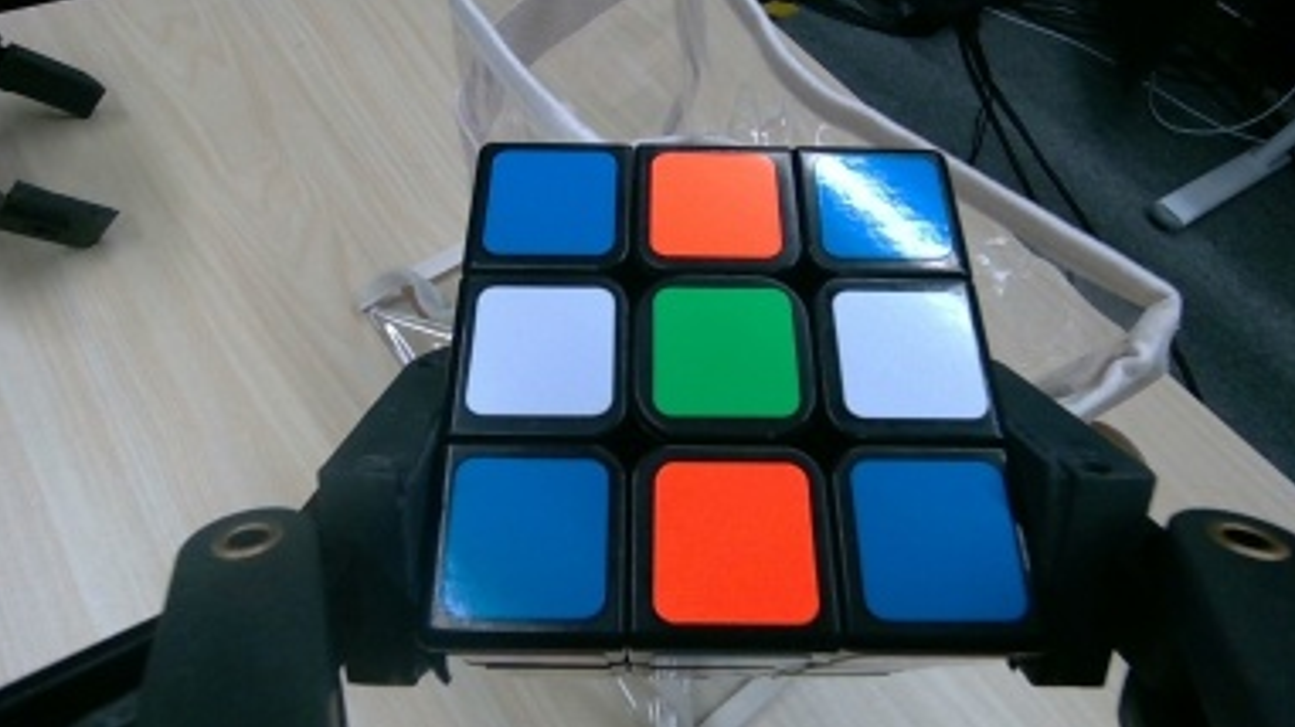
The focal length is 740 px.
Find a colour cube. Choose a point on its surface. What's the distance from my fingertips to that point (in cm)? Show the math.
Where the fingertips would meet: pixel (692, 385), depth ≈ 11.2 cm
Colour cube: pixel (729, 501), depth ≈ 7.2 cm
Forward = object depth - fingertip depth = 7.2 - 11.2 = -4.0 cm
Right of the fingertips ≈ 0.0 cm
Down from the fingertips ≈ 0.9 cm
Straight-line distance = √(forward² + right² + down²) = √((-4.0)² + 0.0² + 0.9²) = 4.1 cm
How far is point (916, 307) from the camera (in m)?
0.083
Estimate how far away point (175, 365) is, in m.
0.325
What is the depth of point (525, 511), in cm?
7.2
